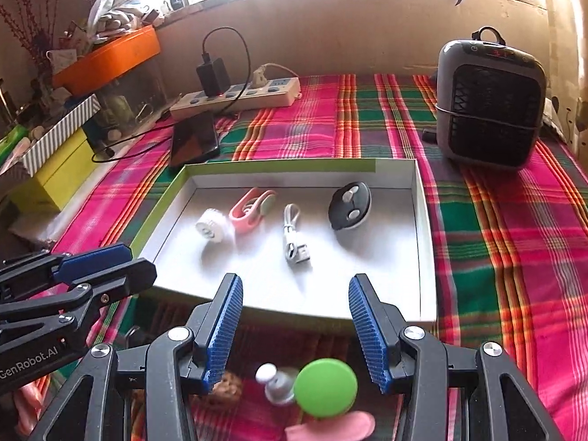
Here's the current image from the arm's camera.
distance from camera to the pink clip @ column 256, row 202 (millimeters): 245
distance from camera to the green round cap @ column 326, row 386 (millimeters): 122
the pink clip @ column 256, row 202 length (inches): 1.8
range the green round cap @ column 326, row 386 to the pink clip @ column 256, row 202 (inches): 6.5
